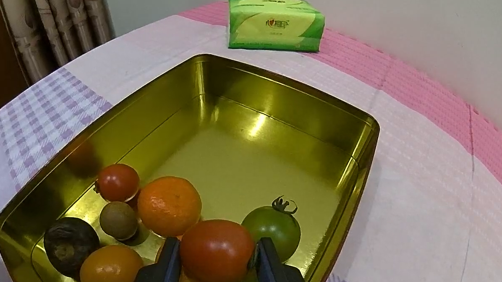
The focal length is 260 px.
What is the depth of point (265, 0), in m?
0.30
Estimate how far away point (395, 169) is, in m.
0.20
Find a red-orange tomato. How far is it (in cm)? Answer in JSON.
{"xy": [217, 248], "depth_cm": 10.4}
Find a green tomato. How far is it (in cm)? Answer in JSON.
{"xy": [268, 221], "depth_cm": 13.9}
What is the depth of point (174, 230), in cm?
14.8
